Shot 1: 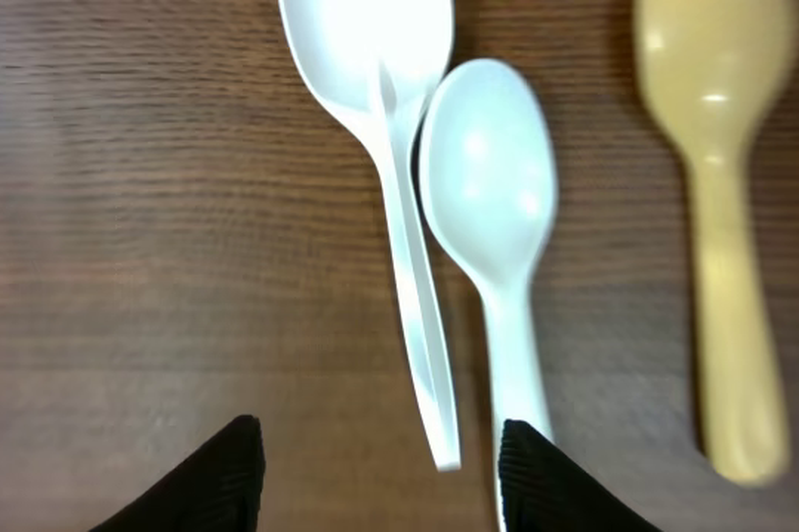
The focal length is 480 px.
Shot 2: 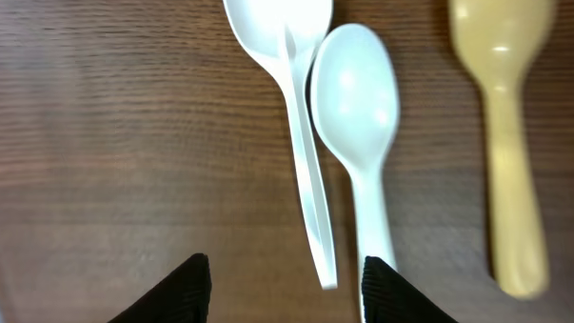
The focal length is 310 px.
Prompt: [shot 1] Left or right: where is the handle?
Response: right

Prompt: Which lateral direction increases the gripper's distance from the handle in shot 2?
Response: left

